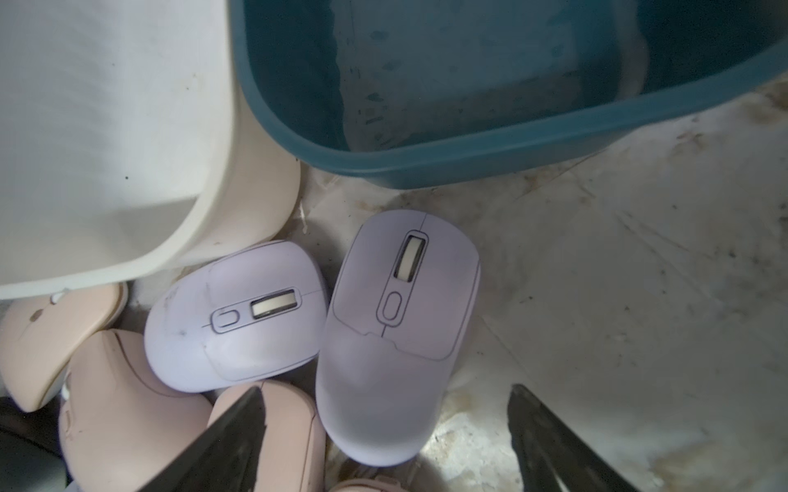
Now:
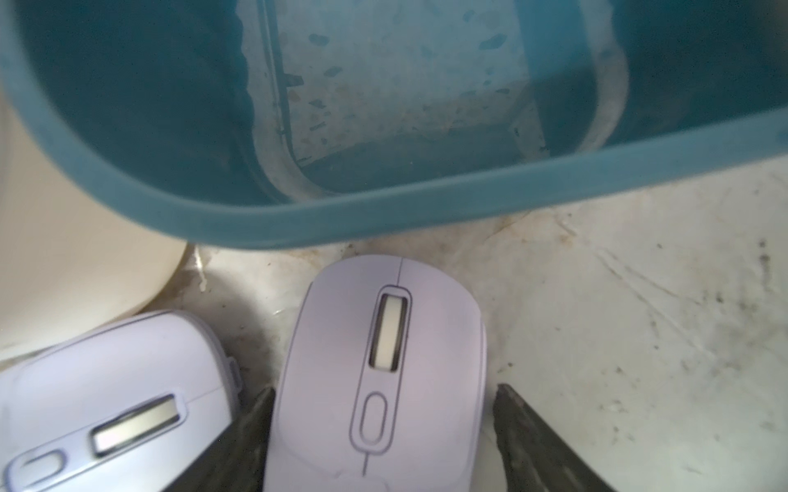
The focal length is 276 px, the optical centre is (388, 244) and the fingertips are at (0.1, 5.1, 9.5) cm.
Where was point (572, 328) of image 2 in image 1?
[587, 273]
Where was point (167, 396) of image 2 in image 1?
[290, 290]
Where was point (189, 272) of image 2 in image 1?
[296, 220]
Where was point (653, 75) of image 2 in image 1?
[672, 53]
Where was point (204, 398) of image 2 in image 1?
[310, 295]
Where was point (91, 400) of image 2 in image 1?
[250, 286]
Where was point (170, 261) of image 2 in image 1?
[287, 209]
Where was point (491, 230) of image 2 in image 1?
[521, 192]
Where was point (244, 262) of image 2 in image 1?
[332, 213]
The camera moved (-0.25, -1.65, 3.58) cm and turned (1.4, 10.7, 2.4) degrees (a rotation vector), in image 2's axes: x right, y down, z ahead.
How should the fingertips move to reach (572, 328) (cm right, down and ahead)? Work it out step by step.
In image 1: (587, 273)
Lens distortion: small
Corrected for the turn = (587, 273) rotated by (-1.4, -10.7, -2.4) degrees = (519, 270)
Disparity in y = 270 - 328 = -58 px
Pixels from centre = 270 - 244 = 26 px
Depth = (focal length * move down - pixels from centre * move ahead) / disparity = (276 * (-1.65) - 26 * 3.58) / (-58) = (-455.4 - 93.08) / (-58) = -548.48 / (-58) = 9.5 cm
Right of the camera: about 6.3 cm
Down from the camera: about 2.7 cm
From the fingertips = (right, down, depth) - fingertips = (6.3, 2.7, 9.5) - (0.1, 5.1, 9.5) = (6.2, -2.4, 0.0) cm
Is that point where the fingertips would close? no
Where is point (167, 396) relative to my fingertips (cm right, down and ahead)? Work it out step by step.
In image 1: (290, 290)
Lens distortion: small
Corrected for the turn = (290, 290) rotated by (-1.4, -10.7, -2.4) degrees = (229, 307)
Disparity in y = 307 - 396 = -89 px
Pixels from centre = 307 - 244 = 63 px
Depth = (focal length * move down - pixels from centre * move ahead) / disparity = (276 * (-1.65) - 63 * 3.58) / (-89) = (-455.4 - 225.54) / (-89) = -680.94 / (-89) = 7.7 cm
Right of the camera: about -6.1 cm
Down from the camera: about 3.9 cm
From the fingertips = (right, down, depth) - fingertips = (-6.1, 3.9, 7.7) - (0.1, 5.1, 9.5) = (-6.2, -1.2, -1.8) cm
Is that point where the fingertips would close? no
